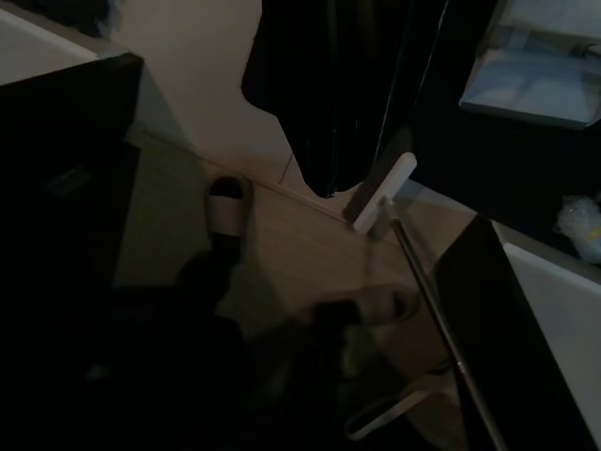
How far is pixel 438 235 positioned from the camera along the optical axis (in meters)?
0.817

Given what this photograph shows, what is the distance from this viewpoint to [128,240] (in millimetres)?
990

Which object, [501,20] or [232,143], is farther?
[232,143]

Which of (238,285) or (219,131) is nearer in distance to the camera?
(219,131)

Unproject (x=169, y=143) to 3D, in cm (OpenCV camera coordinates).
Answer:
(-29.0, -18.8, 83.3)

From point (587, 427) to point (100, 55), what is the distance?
92.8cm

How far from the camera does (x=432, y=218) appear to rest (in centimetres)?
80.0

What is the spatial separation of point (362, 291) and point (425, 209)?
0.266 meters

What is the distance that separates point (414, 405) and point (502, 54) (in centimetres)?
72.4

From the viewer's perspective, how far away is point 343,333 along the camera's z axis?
1.015 m

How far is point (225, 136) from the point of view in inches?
31.48

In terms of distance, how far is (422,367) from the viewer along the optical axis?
1.021 meters

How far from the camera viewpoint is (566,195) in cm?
71.2

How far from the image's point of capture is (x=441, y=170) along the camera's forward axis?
0.743m

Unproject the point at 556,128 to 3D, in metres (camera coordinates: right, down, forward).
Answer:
(0.463, -0.178, 0.664)

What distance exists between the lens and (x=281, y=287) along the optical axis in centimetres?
97.4

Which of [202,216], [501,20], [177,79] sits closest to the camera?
[501,20]

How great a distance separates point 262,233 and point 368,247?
0.254 meters

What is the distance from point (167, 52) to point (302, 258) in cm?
53.3

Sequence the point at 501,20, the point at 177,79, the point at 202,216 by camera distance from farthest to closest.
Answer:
the point at 202,216 → the point at 177,79 → the point at 501,20

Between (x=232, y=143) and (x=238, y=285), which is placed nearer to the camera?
(x=232, y=143)

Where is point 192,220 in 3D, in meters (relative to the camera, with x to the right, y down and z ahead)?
(-0.264, -0.018, 0.921)

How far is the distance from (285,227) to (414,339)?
0.457 metres
